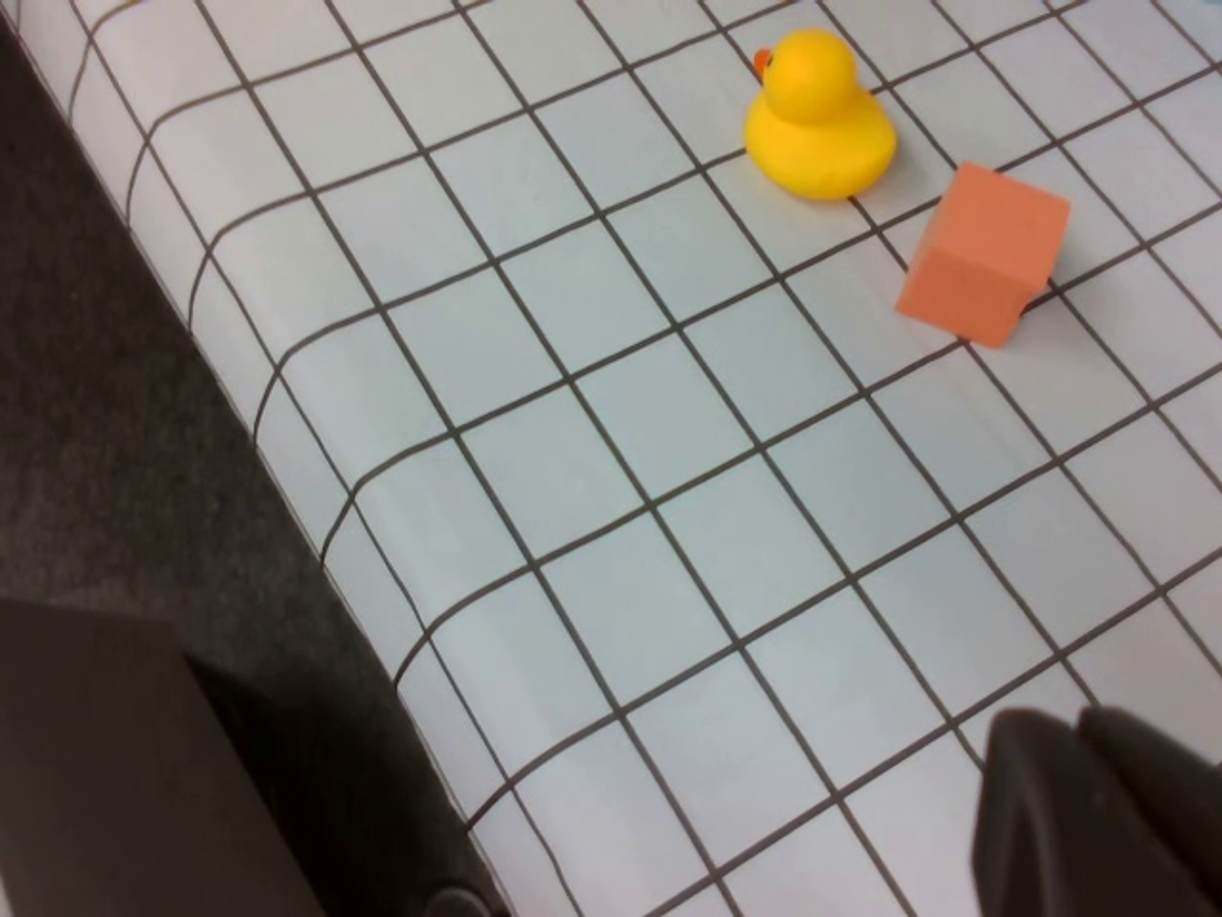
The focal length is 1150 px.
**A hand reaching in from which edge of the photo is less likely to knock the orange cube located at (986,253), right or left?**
left

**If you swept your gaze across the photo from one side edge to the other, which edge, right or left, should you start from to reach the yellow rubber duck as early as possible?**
right

